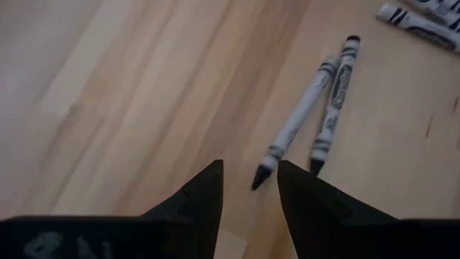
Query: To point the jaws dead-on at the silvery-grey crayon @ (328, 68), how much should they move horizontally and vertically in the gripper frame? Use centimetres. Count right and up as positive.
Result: 5, 4
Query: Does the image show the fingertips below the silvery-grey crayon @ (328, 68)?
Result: yes
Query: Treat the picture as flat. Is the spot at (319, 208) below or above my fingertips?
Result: below
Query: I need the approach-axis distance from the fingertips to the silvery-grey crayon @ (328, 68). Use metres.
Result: 0.05
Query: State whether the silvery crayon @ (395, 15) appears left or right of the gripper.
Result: right
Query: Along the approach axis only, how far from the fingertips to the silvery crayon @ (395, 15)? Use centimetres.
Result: 6
